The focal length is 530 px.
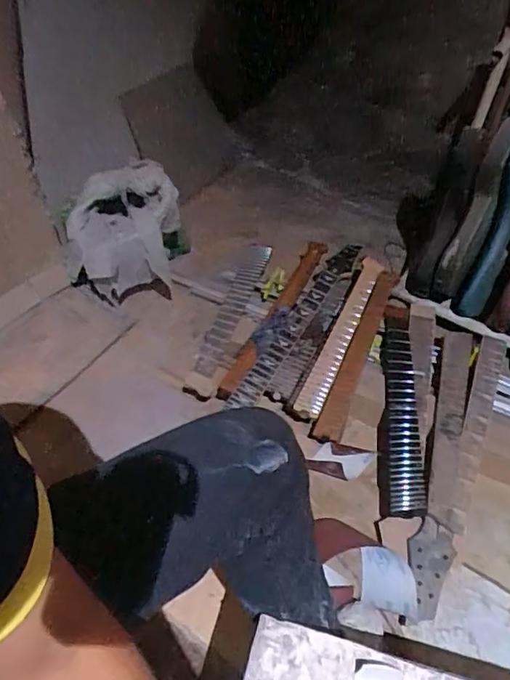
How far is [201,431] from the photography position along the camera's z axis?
0.54 meters

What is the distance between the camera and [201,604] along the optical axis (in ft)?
3.25

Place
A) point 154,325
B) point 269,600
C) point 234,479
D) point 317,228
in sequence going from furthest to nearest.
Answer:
1. point 317,228
2. point 154,325
3. point 269,600
4. point 234,479

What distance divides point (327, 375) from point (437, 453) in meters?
0.28

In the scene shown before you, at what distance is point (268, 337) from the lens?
1.23 meters

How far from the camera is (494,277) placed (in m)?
1.29

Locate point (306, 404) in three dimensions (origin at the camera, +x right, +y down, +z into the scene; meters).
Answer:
(0.113, 0.139, 1.158)

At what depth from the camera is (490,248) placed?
1283mm

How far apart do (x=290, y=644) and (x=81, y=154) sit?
1.31m

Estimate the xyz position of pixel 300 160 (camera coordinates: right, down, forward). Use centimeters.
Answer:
(13.8, -54.6, 162.9)

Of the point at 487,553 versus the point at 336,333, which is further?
the point at 336,333

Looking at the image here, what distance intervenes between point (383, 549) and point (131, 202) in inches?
39.23

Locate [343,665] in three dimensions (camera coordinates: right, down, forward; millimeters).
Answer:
(95, 349, 573)

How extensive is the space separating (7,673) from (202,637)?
72.9 centimetres

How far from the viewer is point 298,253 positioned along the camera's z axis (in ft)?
5.12

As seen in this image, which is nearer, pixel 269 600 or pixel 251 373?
pixel 269 600

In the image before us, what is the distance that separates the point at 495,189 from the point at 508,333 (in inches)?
13.48

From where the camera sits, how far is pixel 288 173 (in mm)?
1707

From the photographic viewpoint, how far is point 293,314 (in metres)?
1.26

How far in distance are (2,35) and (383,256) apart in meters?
1.05

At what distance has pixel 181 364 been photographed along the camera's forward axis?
1.26 metres

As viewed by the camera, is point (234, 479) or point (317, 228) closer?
point (234, 479)

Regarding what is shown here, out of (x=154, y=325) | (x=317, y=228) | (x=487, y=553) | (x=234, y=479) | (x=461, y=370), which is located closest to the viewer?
(x=234, y=479)
